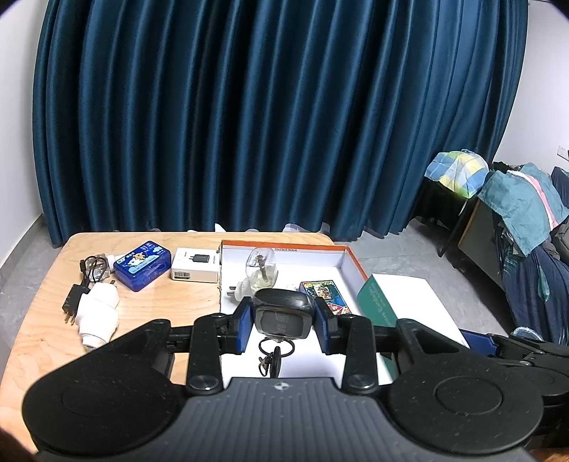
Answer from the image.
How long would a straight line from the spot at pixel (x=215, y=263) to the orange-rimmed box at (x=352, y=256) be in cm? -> approx 22.9 cm
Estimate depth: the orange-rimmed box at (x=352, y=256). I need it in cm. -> The orange-rimmed box at (x=352, y=256) sits about 44.2 cm away.
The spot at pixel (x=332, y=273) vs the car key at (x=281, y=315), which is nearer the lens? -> The car key at (x=281, y=315) is closest.
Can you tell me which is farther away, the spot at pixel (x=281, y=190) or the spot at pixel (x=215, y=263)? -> the spot at pixel (x=281, y=190)
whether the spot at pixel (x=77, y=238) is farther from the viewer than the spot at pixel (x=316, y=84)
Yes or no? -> no
